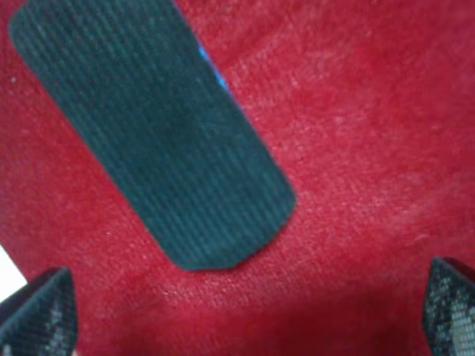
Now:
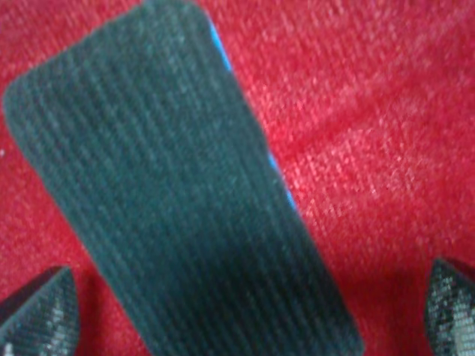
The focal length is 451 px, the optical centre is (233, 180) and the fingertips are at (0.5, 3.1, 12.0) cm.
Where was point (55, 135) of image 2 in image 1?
[44, 42]
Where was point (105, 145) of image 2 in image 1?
[77, 43]
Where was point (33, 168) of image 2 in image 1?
[33, 71]
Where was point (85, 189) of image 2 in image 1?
[69, 80]
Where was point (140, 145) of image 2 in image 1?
[101, 41]
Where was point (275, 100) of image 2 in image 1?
[208, 17]
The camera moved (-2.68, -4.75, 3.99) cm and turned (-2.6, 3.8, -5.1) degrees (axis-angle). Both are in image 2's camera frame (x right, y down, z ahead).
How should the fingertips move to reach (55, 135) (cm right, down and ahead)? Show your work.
Same point in image 1: (44, 42)
Lens distortion: small
Corrected for the turn = (44, 42) rotated by (2.6, -3.8, 5.1) degrees = (19, -4)
Parallax in y = -4 - 135 = -139 px
Pixels from centre = -4 - 180 = -184 px
Depth = (focal length · move down - pixels from centre · move ahead) / parallax = (451 · (-4.75) - (-184) · 3.99) / (-139) = (-2142.25 - (-734.16)) / (-139) = -1408.09 / (-139) = 10.1 cm
Right of the camera = (x - centre x) · depth / focal length = (55 - 233) · 10.1 / 451 = -4.0 cm
Down from the camera = (y - centre y) · depth / focal length = (135 - 180) · 10.1 / 451 = -1.0 cm
From the fingertips = (right, down, depth) - fingertips = (-4.0, -1.0, 10.1) - (0.5, 3.1, 12.0) = (-4.5, -4.1, -1.9) cm
Would closing now pinch that exact spot? no
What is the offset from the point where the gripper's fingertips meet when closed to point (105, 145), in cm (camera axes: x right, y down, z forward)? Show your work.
Same point in image 1: (77, 43)
Lens distortion: small
Corrected for the turn = (77, 43) rotated by (2.6, -3.8, 5.1) degrees = (54, 1)
Parallax in y = 1 - 145 = -144 px
Pixels from centre = 1 - 180 = -179 px
Depth = (focal length · move down - pixels from centre · move ahead) / parallax = (451 · (-4.75) - (-179) · 3.99) / (-144) = (-2142.25 - (-714.21)) / (-144) = -1428.04 / (-144) = 9.9 cm
Right of the camera = (x - centre x) · depth / focal length = (105 - 233) · 9.9 / 451 = -2.8 cm
Down from the camera = (y - centre y) · depth / focal length = (145 - 180) · 9.9 / 451 = -0.8 cm
From the fingertips = (right, down, depth) - fingertips = (-2.8, -0.8, 9.9) - (0.5, 3.1, 12.0) = (-3.3, -3.9, -2.1) cm
Would closing now pinch that exact spot? no
